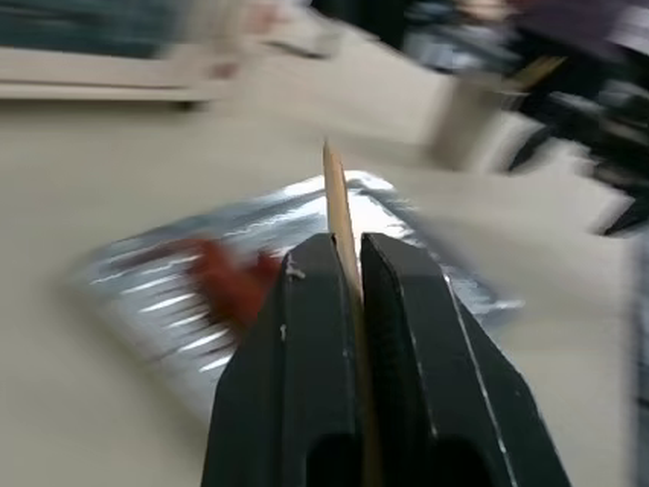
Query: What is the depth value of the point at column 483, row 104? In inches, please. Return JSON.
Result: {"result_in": 20.2}
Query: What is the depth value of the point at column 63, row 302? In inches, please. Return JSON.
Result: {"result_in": 9.1}
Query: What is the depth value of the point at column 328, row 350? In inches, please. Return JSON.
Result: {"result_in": 2.6}
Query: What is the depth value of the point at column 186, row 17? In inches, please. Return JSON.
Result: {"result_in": 14.2}
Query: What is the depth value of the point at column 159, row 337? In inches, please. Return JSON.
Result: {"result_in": 9.2}
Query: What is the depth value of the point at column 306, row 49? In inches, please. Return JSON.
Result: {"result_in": 26.8}
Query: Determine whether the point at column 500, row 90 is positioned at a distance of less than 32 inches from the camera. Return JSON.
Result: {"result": true}
